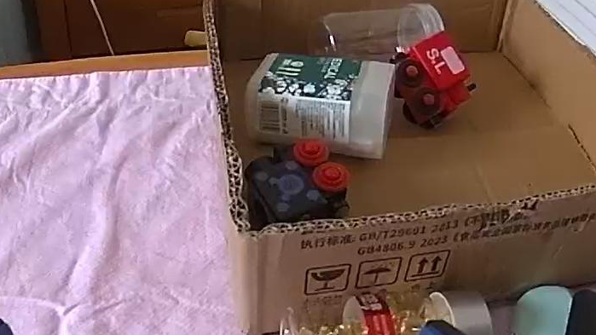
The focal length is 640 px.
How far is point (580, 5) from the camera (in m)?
0.82
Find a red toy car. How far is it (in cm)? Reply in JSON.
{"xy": [432, 83], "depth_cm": 39.4}
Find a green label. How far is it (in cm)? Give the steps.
Position in the image: (321, 106)
Opposite edges: (257, 93), (352, 102)
Span in pixels = √((352 − 257)² + (102 − 93)²) = 95 px
Actual span ≈ 5.5 cm
Distance from the camera = focal length × actual span / span in pixels = 640 × 5.5 / 95 = 37.1 cm
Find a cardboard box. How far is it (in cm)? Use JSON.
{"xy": [462, 239], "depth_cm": 27.2}
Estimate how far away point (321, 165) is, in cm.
33.7
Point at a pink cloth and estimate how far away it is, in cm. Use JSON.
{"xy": [95, 217], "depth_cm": 37.2}
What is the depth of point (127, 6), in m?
0.98
